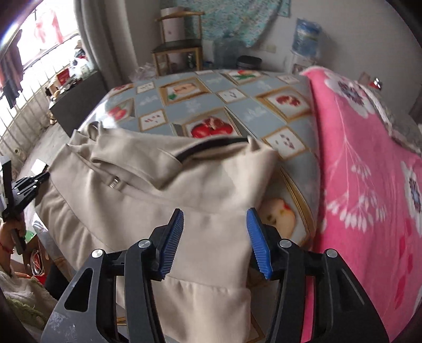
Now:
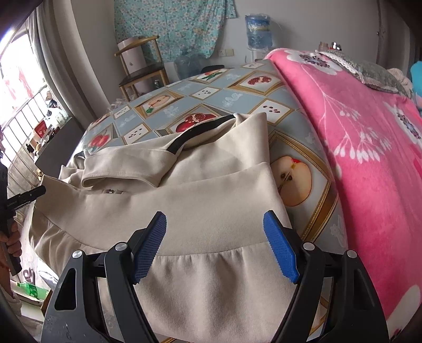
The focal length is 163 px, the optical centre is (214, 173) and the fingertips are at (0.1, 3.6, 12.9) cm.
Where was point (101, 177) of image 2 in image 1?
[110, 162]
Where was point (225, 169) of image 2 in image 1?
[221, 195]
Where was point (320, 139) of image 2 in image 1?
[320, 188]
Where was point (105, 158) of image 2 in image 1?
[117, 143]
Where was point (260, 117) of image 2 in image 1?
[270, 154]
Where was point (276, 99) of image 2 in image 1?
[296, 131]
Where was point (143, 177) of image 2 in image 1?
[147, 178]
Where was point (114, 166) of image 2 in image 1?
[123, 155]
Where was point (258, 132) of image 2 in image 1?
[262, 170]
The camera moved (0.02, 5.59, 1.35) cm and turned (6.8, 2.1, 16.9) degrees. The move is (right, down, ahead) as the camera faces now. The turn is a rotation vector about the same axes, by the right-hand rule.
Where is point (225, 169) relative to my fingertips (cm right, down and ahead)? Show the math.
Match in image 1: (221, 195)
Lens distortion: small
Without the rotation = (221, 195) rotated by (-6.8, -2.1, -16.9) degrees = (224, 213)
Parallax in y = 213 − 169 = 44 px
Pixels from centre = 213 − 173 = 40 px
Depth = (focal length × move down − pixels from centre × move ahead) ÷ parallax = (163 × 5.59 − 40 × 1.35) ÷ 44 = (911.17 − 54) ÷ 44 = 857.17 ÷ 44 = 19.5 cm
Right of the camera = (x − centre x) × depth ÷ focal length = (225 − 214) × 19.5 ÷ 163 = 1.3 cm
Down from the camera = (y − centre y) × depth ÷ focal length = (169 − 173) × 19.5 ÷ 163 = -0.5 cm
From the fingertips = (right, down, depth) − fingertips = (1.3, -0.5, 19.5) − (0.1, 3.6, 12.9) = (1.2, -4.1, 6.6) cm
Between the fingers? no
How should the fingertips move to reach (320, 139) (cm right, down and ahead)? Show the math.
Match in image 1: (320, 188)
Lens distortion: too large to triangulate
Depth by eye ≈ 23.5 cm
Right of the camera ≈ 18.4 cm
Down from the camera ≈ -5.8 cm
From the fingertips = (right, down, depth) − fingertips = (18.4, -5.8, 23.5) − (0.1, 3.6, 12.9) = (18.3, -9.4, 10.6) cm
Between the fingers? no
